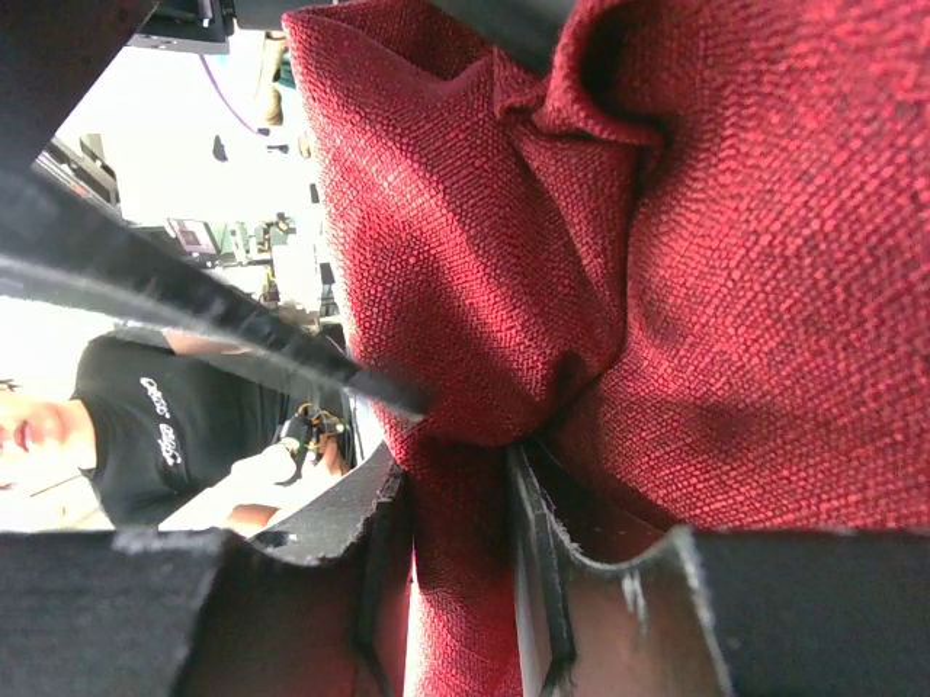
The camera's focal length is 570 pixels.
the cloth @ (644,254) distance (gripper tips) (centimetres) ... 7
